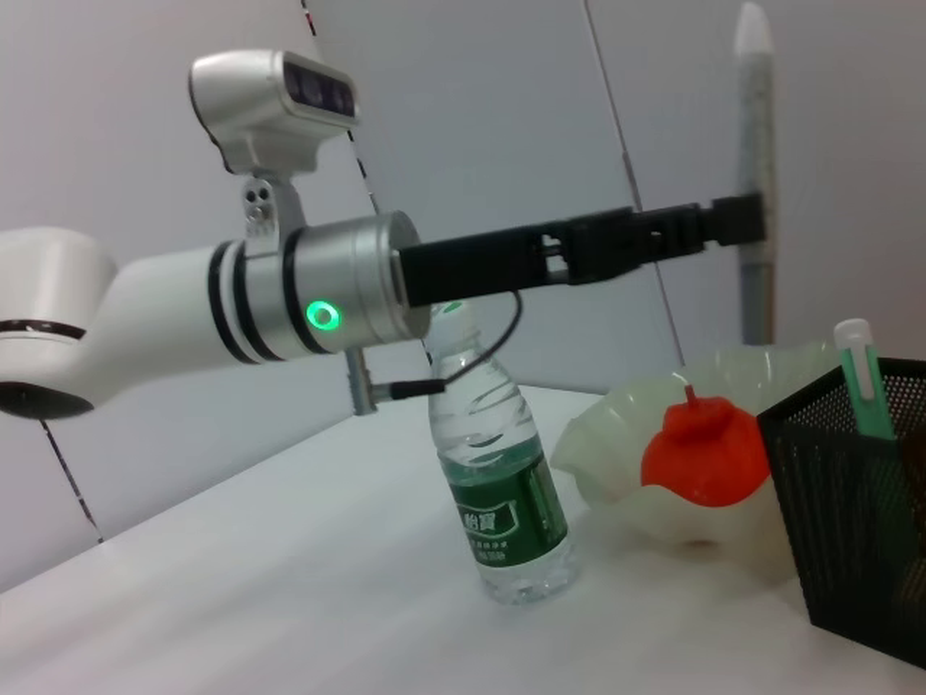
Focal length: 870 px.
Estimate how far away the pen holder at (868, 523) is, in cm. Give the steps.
Physical span: about 13.0 cm
Opposite edges: (842, 352), (842, 636)
Span in pixels = 636 - 352 = 284 px
Depth = focal length * physical span / span in pixels = 870 * 13.0 / 284 = 39.8 cm
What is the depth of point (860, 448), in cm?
34.9
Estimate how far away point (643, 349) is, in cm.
74.7
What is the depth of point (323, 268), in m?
0.387
